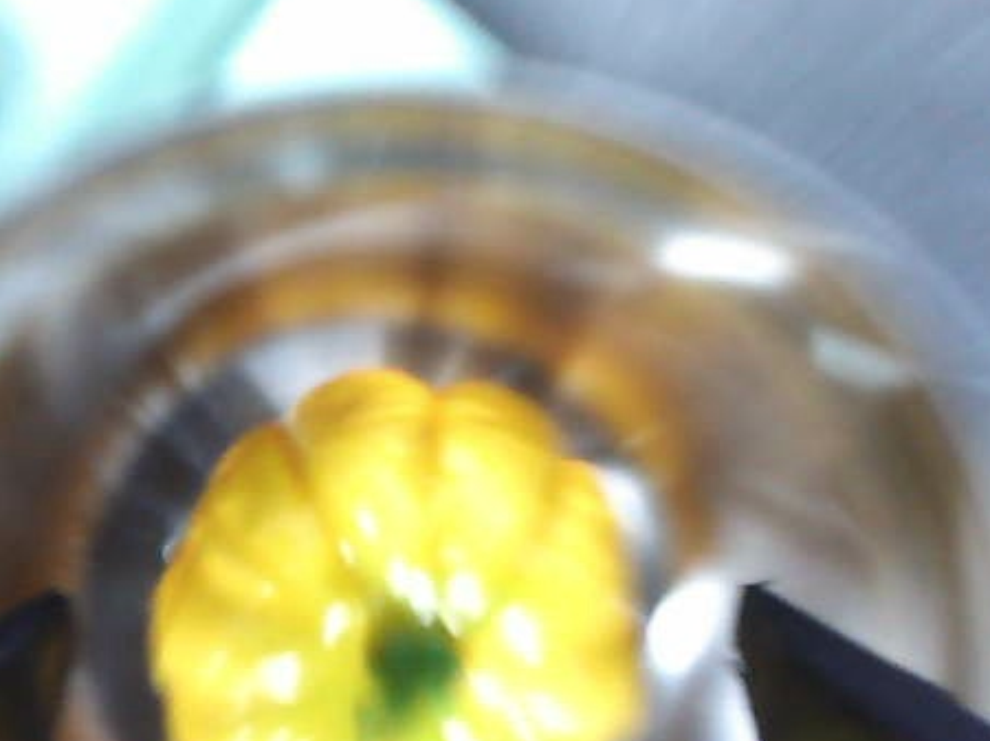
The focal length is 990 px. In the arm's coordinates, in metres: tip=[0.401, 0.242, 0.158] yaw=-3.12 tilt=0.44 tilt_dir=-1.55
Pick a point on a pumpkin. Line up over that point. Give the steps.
Pumpkin: at (403, 706)
Spot straight below the gripper: (408, 604)
Offset right in the image ≈ 0.000 m
Offset up in the image ≈ -0.016 m
Image right, in the arm's axes = (cos(yaw), sin(yaw)) = (cos(-3.12), sin(-3.12)) = (-1.000, -0.022)
Image up, in the arm's axes = (-sin(yaw), cos(yaw)) = (0.022, -1.000)
Move = offset right * image right + offset up * image up = 0.000 * (-1.000, -0.022) + (-0.016) * (0.022, -1.000) = (0.000, 0.016) m
New position = tip + move = (0.401, 0.242) + (0.000, 0.016) = (0.401, 0.258) m
Length of the move = sqrt(0.000^2 + 0.016^2) = 0.016 m
Lined up to begin with (within 0.02 m)? 0.016 < 0.02, so yes
